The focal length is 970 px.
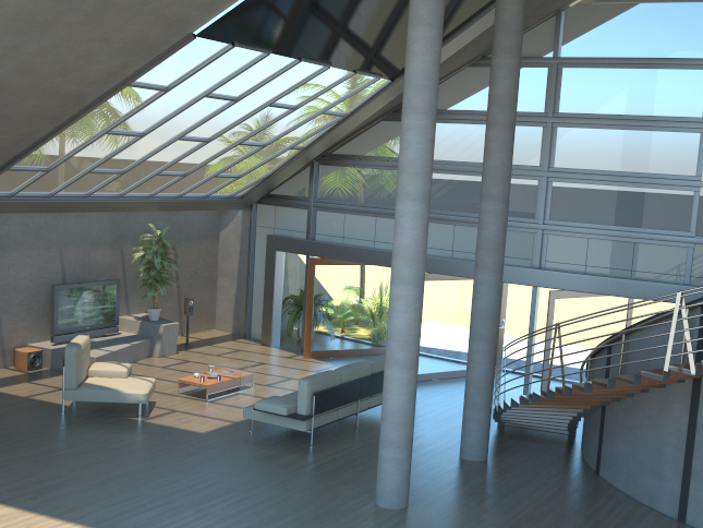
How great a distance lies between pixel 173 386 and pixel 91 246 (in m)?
3.61

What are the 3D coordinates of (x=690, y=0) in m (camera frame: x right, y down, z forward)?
(5.21, -4.04, 14.90)

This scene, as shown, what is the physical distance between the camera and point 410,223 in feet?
34.4

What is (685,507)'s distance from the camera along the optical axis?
1088 cm

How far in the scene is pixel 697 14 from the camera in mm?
14949

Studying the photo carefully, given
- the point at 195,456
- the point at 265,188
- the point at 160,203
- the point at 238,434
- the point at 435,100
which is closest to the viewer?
the point at 435,100

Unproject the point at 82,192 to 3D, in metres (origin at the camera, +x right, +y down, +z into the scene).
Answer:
(-4.38, -1.16, 15.85)

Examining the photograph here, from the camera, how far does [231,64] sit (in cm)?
1306

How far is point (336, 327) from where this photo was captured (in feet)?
62.7

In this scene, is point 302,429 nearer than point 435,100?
No

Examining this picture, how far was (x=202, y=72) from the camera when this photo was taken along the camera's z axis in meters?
13.0

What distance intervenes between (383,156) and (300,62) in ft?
14.9

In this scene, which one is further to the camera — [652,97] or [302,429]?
[652,97]

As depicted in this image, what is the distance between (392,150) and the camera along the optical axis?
58.8 feet

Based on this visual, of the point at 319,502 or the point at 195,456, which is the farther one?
the point at 195,456

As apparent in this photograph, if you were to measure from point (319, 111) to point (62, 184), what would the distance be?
14.2ft

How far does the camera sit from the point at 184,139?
15090 millimetres

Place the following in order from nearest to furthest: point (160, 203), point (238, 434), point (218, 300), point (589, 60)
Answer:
point (238, 434), point (589, 60), point (160, 203), point (218, 300)

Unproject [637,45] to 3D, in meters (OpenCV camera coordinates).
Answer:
(4.53, -3.46, 15.38)

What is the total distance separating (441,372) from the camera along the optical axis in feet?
58.0

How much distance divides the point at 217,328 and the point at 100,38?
35.9 ft

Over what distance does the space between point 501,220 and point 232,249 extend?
9509mm

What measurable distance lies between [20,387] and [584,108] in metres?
10.1
